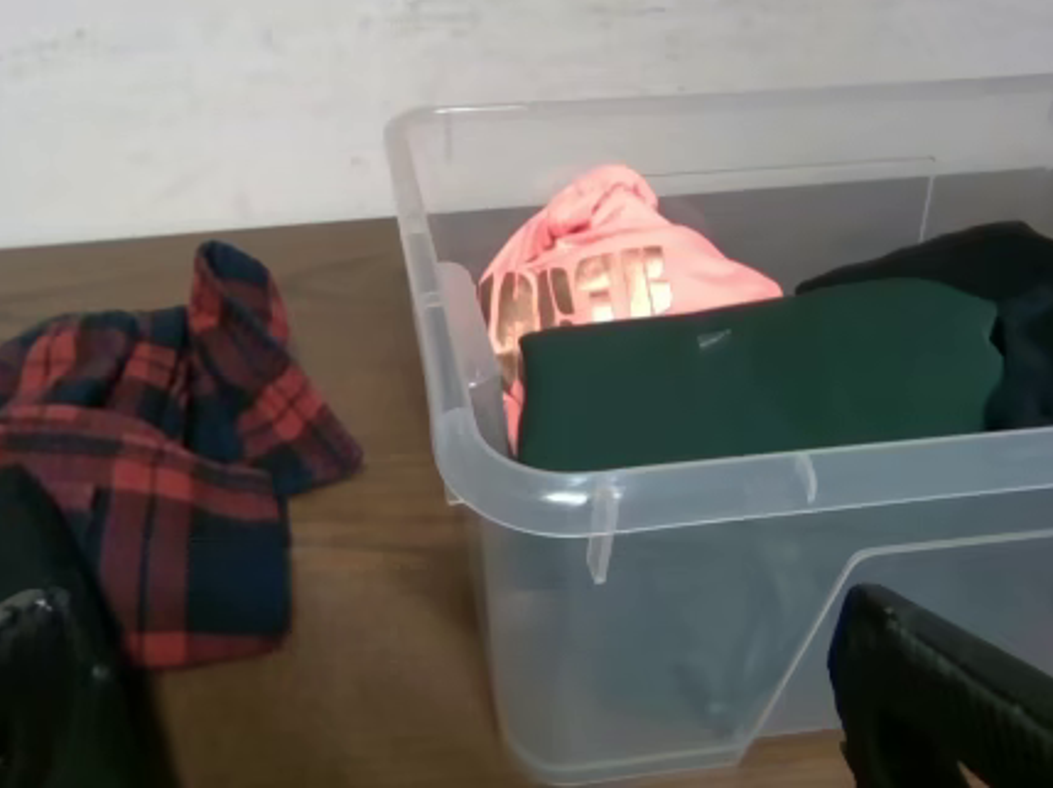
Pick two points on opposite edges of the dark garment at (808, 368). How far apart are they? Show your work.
True size ≈ 15.9 cm
Edges: (527, 396), (994, 350)
Size in pixels = √((994 − 527)² + (396 − 350)²) = 469 px
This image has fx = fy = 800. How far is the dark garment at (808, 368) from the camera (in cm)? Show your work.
Distance from the camera = focal length × true size ÷ size in pixels = 800 × 15.9 ÷ 469 = 27.1 cm
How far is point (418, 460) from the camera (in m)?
0.382
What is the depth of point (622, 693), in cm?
22.5
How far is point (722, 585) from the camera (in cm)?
19.7
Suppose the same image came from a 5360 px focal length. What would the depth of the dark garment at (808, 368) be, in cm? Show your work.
Distance from the camera = focal length × true size ÷ size in pixels = 5360 × 15.9 ÷ 469 = 181.7 cm
